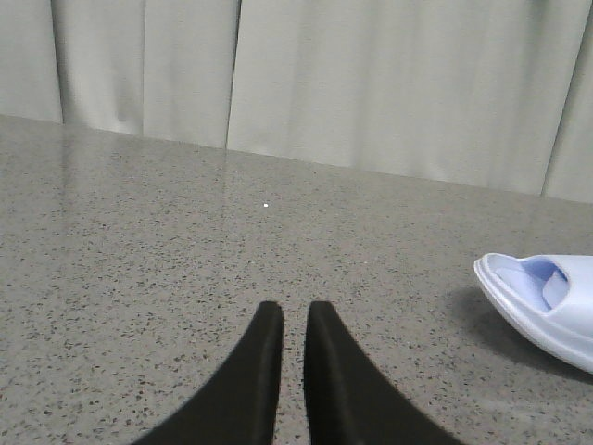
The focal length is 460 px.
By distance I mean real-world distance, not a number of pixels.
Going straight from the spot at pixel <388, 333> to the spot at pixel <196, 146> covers 43.3 centimetres.
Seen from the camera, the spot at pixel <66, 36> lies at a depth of 61.9 centimetres.
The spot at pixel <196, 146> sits 63.6 centimetres from the camera.
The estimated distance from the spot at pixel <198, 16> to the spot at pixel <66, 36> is 19.1 centimetres.
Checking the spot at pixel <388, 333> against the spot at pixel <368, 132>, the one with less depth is the spot at pixel <388, 333>.
